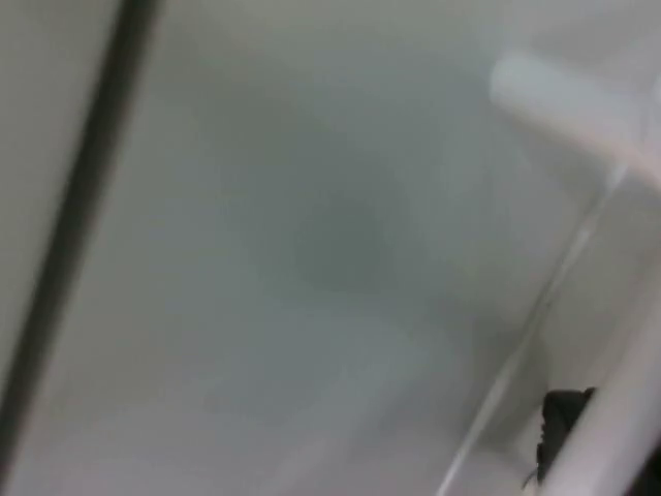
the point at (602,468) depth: 88 mm
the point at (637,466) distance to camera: 88 mm
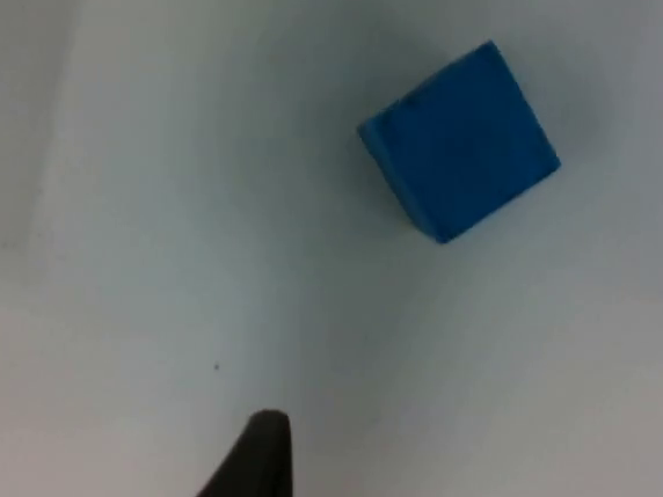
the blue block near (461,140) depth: 238 mm
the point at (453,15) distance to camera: 283 mm
